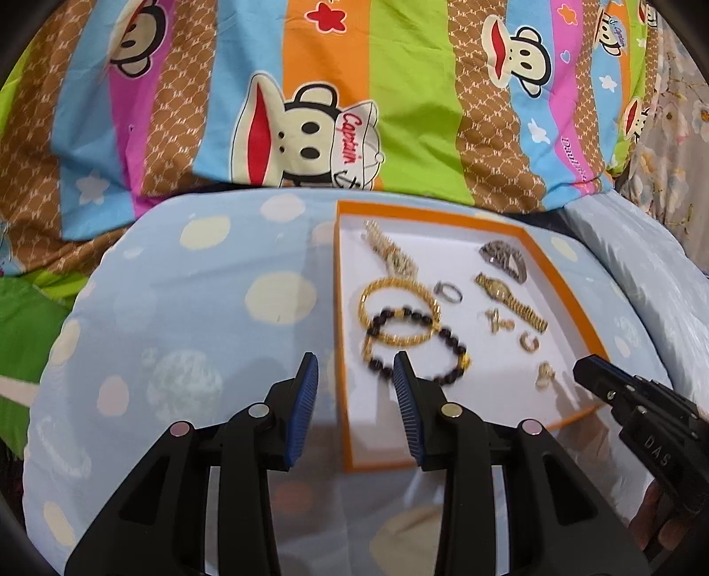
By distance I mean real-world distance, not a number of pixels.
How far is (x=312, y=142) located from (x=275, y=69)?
0.123 metres

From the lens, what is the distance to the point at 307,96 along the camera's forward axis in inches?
11.76

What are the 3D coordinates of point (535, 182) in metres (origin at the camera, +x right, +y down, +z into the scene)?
(0.292, -0.170, 0.346)

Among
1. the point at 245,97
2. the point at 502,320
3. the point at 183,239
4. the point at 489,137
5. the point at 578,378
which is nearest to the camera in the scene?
the point at 578,378

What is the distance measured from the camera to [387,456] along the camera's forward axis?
0.396 ft

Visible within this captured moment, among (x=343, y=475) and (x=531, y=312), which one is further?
(x=531, y=312)

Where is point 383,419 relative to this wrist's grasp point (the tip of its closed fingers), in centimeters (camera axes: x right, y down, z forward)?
(1.6, 3.7, 0.4)

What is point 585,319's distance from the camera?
6.65 inches

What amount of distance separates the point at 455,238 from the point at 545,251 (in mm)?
143

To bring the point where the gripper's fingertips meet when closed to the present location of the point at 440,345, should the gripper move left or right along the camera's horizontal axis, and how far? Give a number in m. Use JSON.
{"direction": "right", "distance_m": 0.058}

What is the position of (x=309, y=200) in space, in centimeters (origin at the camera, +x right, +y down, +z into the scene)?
(-4.7, -9.3, 28.0)

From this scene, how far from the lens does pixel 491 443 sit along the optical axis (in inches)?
2.54

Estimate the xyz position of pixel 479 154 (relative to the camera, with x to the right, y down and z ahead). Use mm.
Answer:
(202, -214, 370)

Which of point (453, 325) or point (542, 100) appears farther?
point (542, 100)

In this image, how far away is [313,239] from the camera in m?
0.234

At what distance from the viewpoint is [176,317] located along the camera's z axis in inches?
6.33

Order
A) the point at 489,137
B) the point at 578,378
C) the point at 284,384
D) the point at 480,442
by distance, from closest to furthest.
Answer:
the point at 480,442 < the point at 284,384 < the point at 578,378 < the point at 489,137

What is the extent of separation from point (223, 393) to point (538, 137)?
2.020 ft

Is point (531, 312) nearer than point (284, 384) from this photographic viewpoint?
No

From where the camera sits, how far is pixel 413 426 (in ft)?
0.264

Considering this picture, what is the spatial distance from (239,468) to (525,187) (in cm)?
47.3

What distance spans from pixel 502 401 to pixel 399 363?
3.65 inches

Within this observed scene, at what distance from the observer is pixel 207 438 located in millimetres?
69

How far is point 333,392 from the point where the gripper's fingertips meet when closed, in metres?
0.029

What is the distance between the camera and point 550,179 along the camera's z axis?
1.163 ft

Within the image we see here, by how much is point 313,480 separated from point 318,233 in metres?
0.196

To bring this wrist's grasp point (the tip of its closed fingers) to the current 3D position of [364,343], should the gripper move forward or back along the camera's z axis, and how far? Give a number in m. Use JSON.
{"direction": "forward", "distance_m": 0.032}
